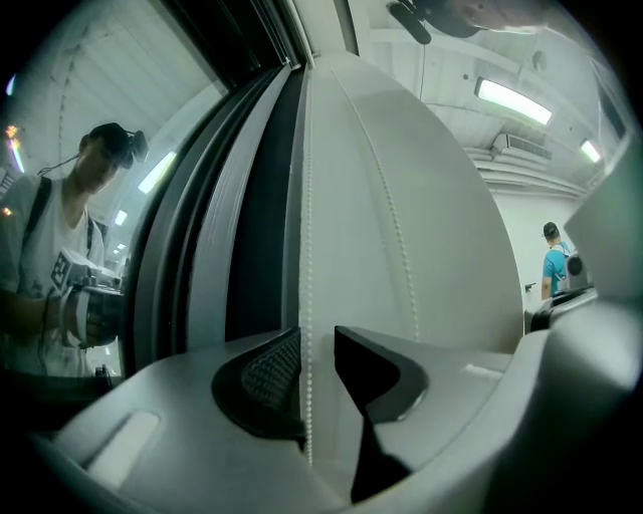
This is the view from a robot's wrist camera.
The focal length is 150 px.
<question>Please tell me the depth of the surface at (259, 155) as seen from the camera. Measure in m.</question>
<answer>0.153</answer>
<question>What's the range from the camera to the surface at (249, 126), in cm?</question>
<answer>13.0</answer>
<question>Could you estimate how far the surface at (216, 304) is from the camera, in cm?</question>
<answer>10.3</answer>
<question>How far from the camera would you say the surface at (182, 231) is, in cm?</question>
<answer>8.7</answer>
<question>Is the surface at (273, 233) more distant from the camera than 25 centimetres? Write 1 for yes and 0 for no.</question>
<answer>0</answer>
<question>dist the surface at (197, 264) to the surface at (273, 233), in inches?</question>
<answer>2.4</answer>
